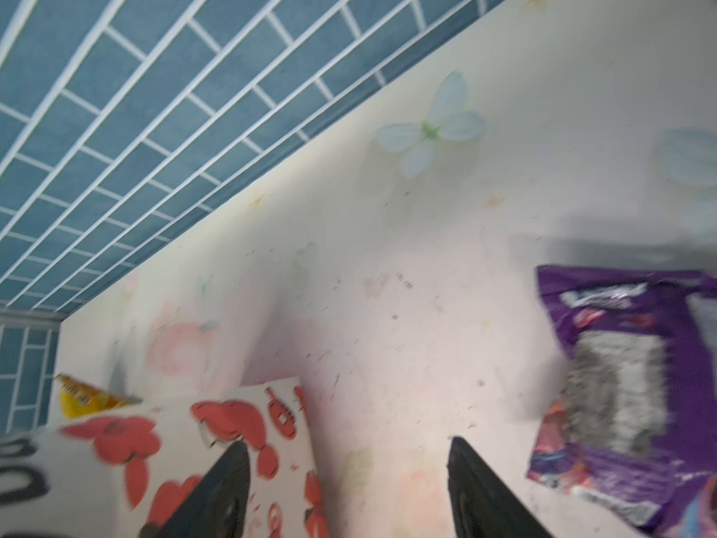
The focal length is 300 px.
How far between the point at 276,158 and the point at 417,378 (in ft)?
1.154

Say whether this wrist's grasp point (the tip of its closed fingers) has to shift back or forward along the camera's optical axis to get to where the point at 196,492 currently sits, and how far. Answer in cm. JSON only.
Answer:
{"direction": "back", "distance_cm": 2.4}

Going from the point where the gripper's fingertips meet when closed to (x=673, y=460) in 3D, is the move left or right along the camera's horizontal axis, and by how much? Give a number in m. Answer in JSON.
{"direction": "right", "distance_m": 0.157}

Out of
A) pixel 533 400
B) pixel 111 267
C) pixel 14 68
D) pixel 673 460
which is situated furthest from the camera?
pixel 111 267

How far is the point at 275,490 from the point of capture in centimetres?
19.8

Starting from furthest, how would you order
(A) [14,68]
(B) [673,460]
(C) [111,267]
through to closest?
(C) [111,267] > (A) [14,68] > (B) [673,460]

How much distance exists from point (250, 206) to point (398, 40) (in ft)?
0.885

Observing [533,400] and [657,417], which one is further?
[533,400]

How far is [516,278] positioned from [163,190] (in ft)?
1.594

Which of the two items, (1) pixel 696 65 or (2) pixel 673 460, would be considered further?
(1) pixel 696 65

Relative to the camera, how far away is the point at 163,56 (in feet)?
1.020

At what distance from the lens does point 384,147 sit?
13.86 inches

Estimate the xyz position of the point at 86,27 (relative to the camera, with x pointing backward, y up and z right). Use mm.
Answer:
(-278, 209, -253)

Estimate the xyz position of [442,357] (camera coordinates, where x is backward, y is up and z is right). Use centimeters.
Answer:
(-26.6, -7.3, 7.2)

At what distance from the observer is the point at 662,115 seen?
240 mm

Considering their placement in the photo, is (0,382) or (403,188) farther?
(0,382)

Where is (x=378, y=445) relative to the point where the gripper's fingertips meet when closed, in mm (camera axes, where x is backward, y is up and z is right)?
(-179, -96, 24)

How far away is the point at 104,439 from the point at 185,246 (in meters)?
0.427

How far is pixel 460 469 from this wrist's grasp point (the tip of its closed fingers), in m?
0.035

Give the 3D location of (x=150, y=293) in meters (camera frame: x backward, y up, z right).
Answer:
(-0.515, -0.042, -0.369)

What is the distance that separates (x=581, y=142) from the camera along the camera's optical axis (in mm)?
260

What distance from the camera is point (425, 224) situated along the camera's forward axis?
30.5 centimetres

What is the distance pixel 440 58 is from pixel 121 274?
2.246 feet

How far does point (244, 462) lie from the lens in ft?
0.275

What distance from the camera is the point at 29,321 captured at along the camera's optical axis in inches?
26.02

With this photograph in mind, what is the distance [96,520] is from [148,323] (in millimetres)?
474

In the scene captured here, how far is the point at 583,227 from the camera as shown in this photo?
0.244m
